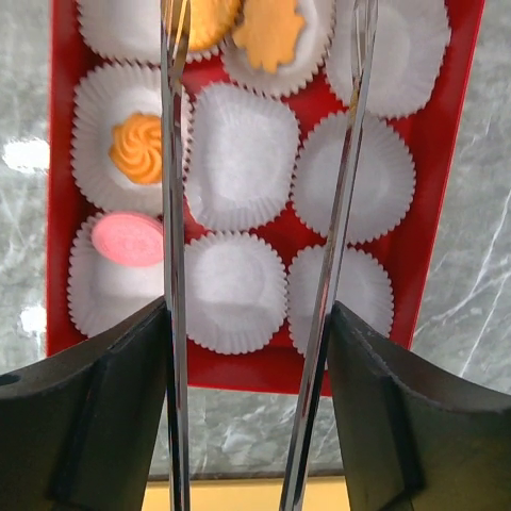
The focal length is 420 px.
Does the paper cups fall outside a 7 in radius around the gripper's fingertips?
A: No
B: Yes
A

With respect to the box at column 237, row 368, what is the relative position of the paper cups at column 242, row 154 along the camera's left/right, up/down and forward/back axes?
A: 0.1 in to the right, 4.9 in up, 0.6 in back
B: 0.1 in to the right, 4.9 in down, 0.6 in back
A

